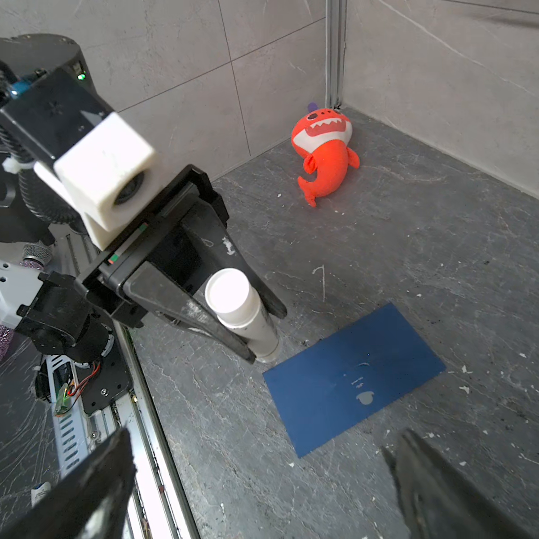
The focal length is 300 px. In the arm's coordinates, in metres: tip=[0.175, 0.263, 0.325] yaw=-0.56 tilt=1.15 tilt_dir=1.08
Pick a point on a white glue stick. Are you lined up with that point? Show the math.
White glue stick: at (234, 302)
Spot straight below the gripper: (301, 505)
Gap right in the picture: about -0.017 m
Gap up in the picture: about 0.064 m
Picture right, in the arm's axes = (cos(yaw), sin(yaw)) = (cos(-0.56), sin(-0.56)) = (0.847, -0.531)
Picture up, in the arm's axes = (-sin(yaw), cos(yaw)) = (0.531, 0.847)
Move = gap right * picture right + gap up * picture up = -0.017 * (0.847, -0.531) + 0.064 * (0.531, 0.847) = (0.020, 0.063) m
Goal = tip + move = (0.175, 0.263) + (0.020, 0.063) = (0.195, 0.326) m
Length of the move = sqrt(0.020^2 + 0.063^2) = 0.066 m
Lined up (within 0.02 m)? 0.066 >= 0.02, so no
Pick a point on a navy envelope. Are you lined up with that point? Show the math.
Navy envelope: at (363, 367)
Spot straight below the gripper: (301, 505)
Gap right in the picture: about 0.094 m
Gap up in the picture: about 0.142 m
Picture right, in the arm's axes = (cos(yaw), sin(yaw)) = (cos(-0.56), sin(-0.56)) = (0.847, -0.531)
Picture up, in the arm's axes = (-sin(yaw), cos(yaw)) = (0.531, 0.847)
Move = gap right * picture right + gap up * picture up = 0.094 * (0.847, -0.531) + 0.142 * (0.531, 0.847) = (0.155, 0.070) m
Goal = tip + move = (0.175, 0.263) + (0.155, 0.070) = (0.330, 0.333) m
Length of the move = sqrt(0.155^2 + 0.070^2) = 0.170 m
Lined up (within 0.02 m)? 0.170 >= 0.02, so no
